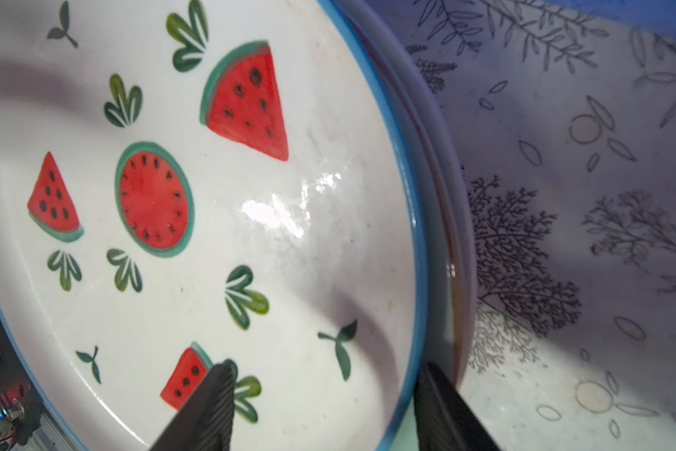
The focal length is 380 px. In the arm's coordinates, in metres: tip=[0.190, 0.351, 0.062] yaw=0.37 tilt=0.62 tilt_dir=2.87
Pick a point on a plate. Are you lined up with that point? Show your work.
Plate: pixel (196, 216)
Where the gripper would land if it went straight down: (347, 355)
Gap right in the picture ≈ -0.060 m
Gap up in the picture ≈ 0.032 m
Picture right, in the arm's axes = (cos(yaw), sin(yaw)) = (cos(0.37), sin(0.37)) = (0.932, 0.362)
Picture up, in the arm's axes = (-sin(yaw), cos(yaw)) = (-0.362, 0.932)
Move = gap right * picture right + gap up * picture up = -0.060 * (0.932, 0.362) + 0.032 * (-0.362, 0.932) = (-0.068, 0.008) m
New position = tip + move = (0.190, 0.351) + (-0.068, 0.008) = (0.122, 0.359) m
Distance to move = sqrt((-0.068)^2 + 0.008^2) = 0.068 m
Lined up (within 0.02 m)? 0.068 >= 0.02, so no
